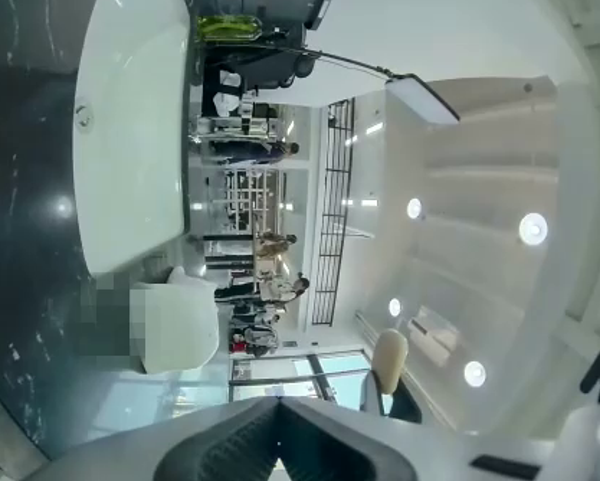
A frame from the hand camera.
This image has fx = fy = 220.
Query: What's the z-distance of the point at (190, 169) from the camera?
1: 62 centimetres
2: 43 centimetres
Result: 2
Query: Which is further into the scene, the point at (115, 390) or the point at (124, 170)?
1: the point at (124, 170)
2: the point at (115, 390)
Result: 1
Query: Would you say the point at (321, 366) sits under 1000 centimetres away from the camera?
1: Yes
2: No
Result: 1
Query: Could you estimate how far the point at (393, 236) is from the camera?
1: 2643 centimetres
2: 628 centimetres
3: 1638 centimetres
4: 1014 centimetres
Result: 2
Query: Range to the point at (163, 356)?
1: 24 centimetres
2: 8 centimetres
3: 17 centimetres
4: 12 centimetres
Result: 3
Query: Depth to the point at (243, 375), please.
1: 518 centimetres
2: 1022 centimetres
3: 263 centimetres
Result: 1
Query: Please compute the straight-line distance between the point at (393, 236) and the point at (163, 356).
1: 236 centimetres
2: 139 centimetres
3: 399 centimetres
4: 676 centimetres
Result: 4
